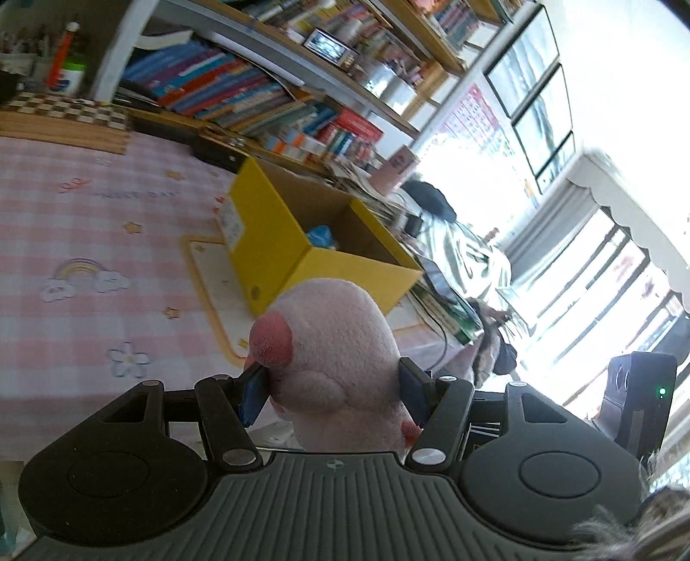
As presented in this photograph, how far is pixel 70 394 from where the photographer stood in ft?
0.56

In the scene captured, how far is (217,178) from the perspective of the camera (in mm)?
586

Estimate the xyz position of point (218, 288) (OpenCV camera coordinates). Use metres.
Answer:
(-0.135, 0.002, 0.367)

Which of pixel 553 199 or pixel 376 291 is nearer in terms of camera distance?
pixel 376 291

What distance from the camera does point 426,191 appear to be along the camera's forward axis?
5.046 ft

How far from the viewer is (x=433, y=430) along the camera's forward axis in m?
0.07

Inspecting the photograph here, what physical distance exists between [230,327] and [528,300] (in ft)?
13.30

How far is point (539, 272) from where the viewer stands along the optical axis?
11.104ft

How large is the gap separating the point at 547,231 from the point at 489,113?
7.738 ft

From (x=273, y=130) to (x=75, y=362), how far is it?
0.80 m

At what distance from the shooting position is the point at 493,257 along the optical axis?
2623 millimetres

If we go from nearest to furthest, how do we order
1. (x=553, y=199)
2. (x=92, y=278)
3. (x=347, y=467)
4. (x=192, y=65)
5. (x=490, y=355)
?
(x=347, y=467), (x=92, y=278), (x=192, y=65), (x=490, y=355), (x=553, y=199)

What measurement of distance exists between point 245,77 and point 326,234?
0.51 metres

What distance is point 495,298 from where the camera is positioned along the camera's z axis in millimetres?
2264

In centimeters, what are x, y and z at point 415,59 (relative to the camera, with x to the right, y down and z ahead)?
(26.6, -73.1, 82.2)

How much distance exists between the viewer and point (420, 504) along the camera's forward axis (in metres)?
0.05

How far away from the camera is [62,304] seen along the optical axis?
0.702ft

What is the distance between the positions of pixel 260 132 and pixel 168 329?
70.3 centimetres

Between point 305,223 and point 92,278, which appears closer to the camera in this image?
point 92,278

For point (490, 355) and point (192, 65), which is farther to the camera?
point (490, 355)

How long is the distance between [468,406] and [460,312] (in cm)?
68.5

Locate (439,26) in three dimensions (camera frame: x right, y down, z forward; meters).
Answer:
(0.315, -0.770, 0.679)

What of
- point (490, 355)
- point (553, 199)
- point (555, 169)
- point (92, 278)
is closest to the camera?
point (92, 278)
